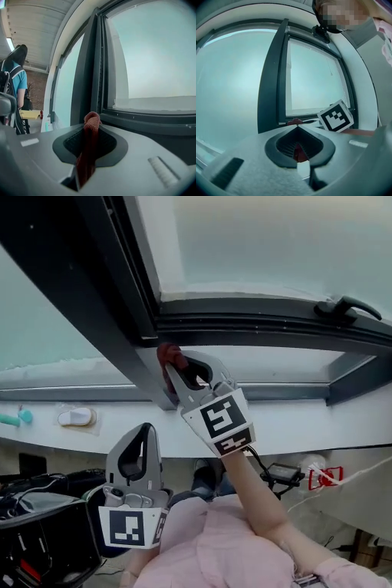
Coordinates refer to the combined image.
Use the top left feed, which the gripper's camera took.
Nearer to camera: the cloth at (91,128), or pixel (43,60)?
The cloth at (91,128).

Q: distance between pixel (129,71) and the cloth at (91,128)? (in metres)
0.214 m.

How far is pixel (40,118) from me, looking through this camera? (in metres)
1.977 m.

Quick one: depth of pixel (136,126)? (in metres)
0.089 m.

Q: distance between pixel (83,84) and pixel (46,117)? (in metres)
2.321 m.

